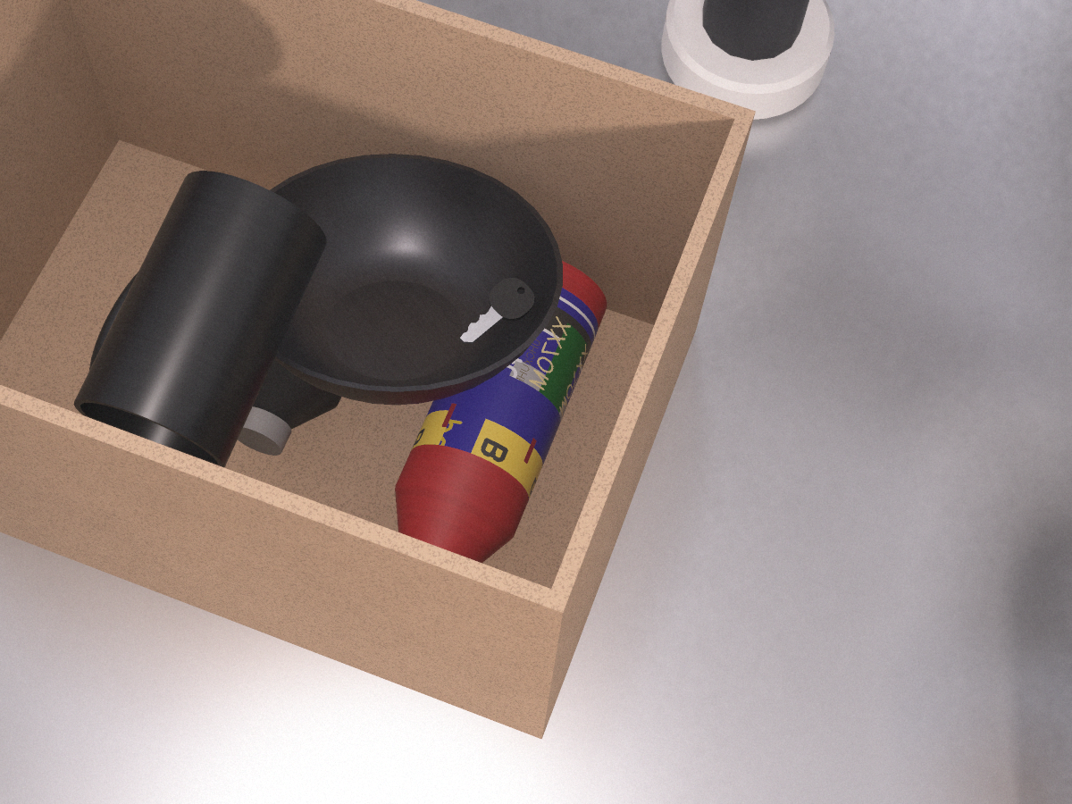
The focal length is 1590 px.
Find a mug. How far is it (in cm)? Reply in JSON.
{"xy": [203, 316], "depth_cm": 67.7}
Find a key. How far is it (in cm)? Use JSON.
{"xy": [502, 307], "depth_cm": 79.6}
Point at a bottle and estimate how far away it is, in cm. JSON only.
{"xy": [497, 435], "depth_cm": 82.7}
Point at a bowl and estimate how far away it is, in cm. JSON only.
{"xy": [414, 278], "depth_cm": 84.3}
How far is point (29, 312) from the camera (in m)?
0.923
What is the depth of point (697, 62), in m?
0.976
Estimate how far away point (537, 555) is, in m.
0.871
